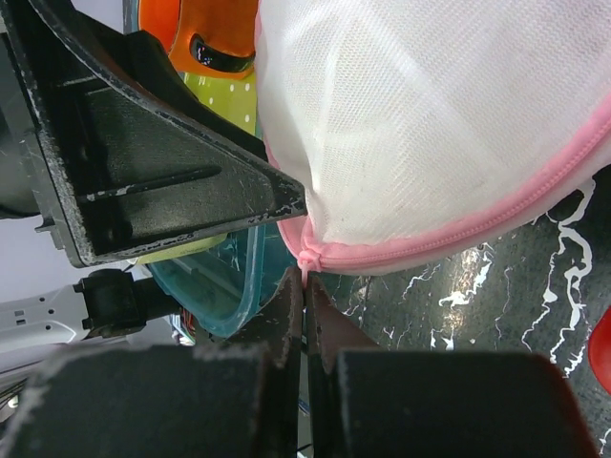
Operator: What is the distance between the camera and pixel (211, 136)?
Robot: 13.7 cm
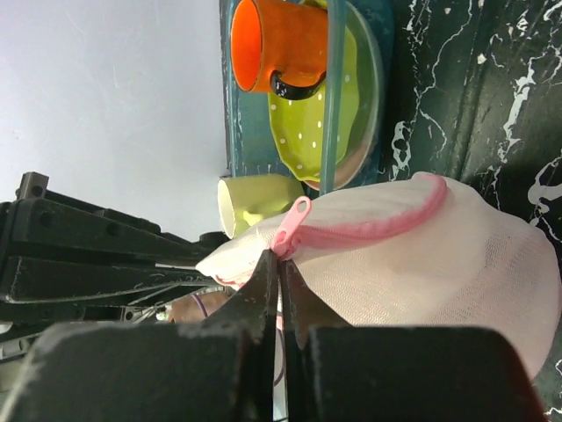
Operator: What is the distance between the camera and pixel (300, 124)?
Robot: 43.6 cm
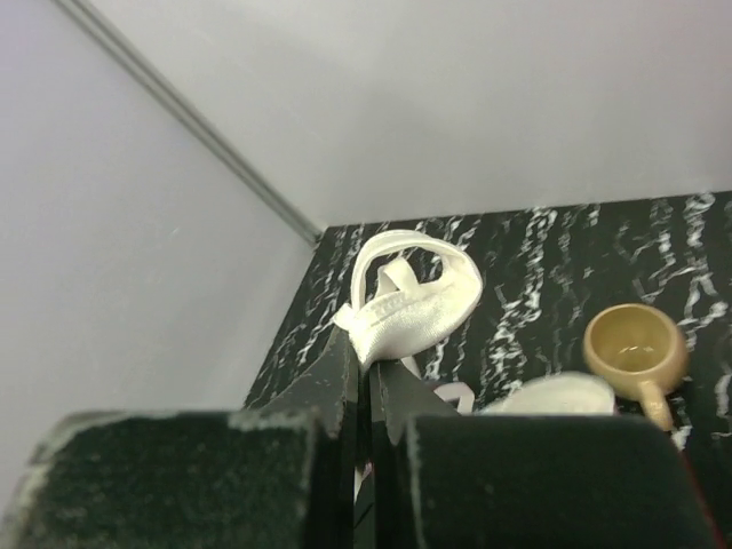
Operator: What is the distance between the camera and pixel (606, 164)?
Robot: 63.5 cm
